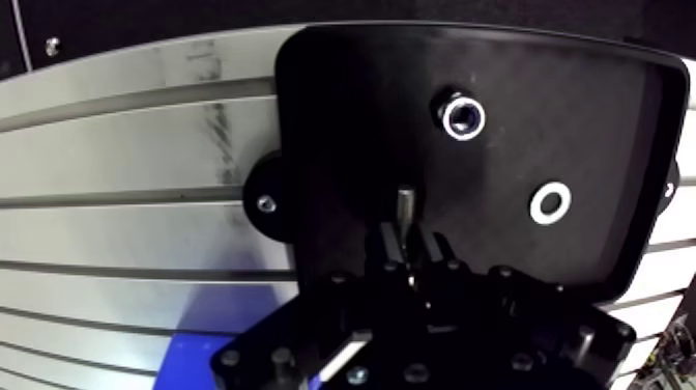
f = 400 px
The steel nut located at (x=463, y=118) is at a depth of 15.4 centimetres.
Measured from the camera, the grey bolt located at (x=406, y=203) is 17.0 centimetres away.
Going straight from the steel nut located at (x=463, y=118) to the surface at (x=123, y=58) covers 15.1 centimetres.
Measured from the camera, the surface at (x=161, y=320) is 22.8 centimetres away.
